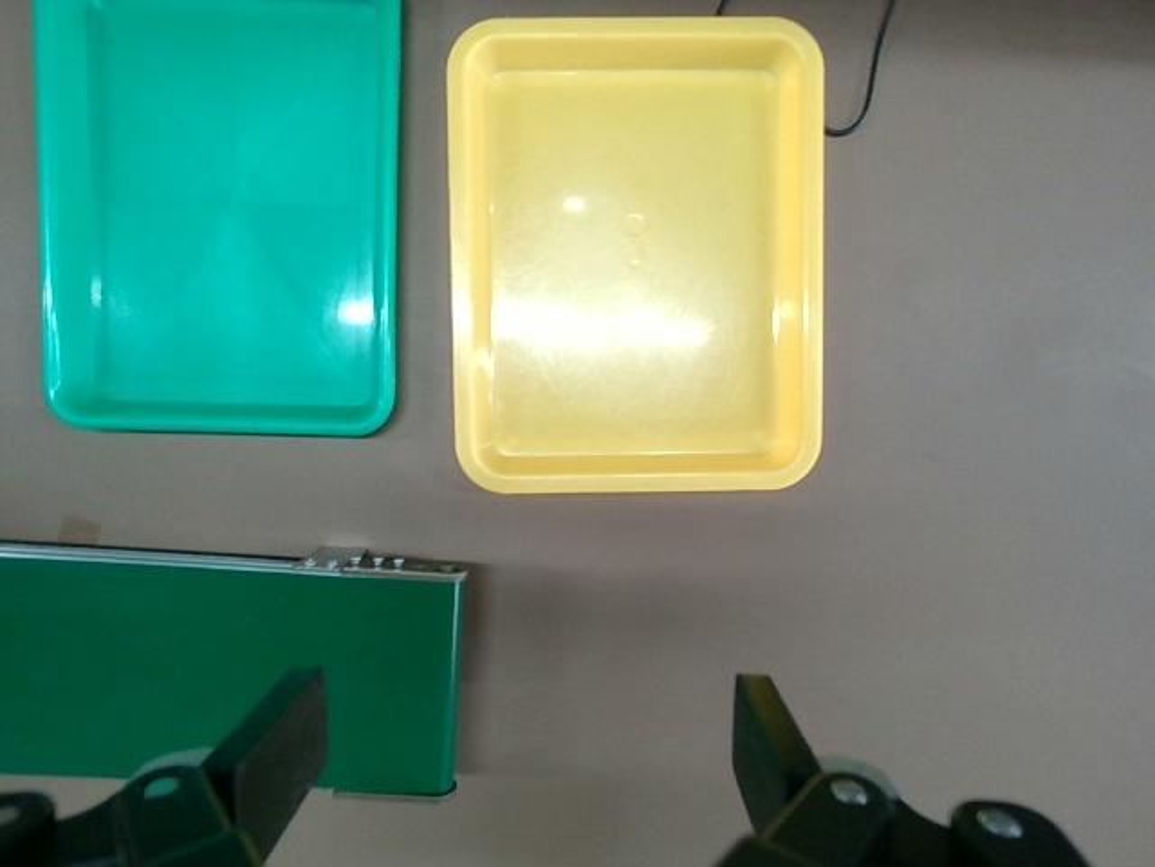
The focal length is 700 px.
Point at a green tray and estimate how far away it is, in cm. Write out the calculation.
Position in the image: (219, 134)
Edges: (42, 217), (396, 217)
Apparent span = 396 - 42 = 354 px
Actual span ≈ 25.0 cm
Depth = focal length × actual span / apparent span = 700 × 25.0 / 354 = 49.4 cm
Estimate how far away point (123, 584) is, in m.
0.464
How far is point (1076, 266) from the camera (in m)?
0.525
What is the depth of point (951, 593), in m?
0.539
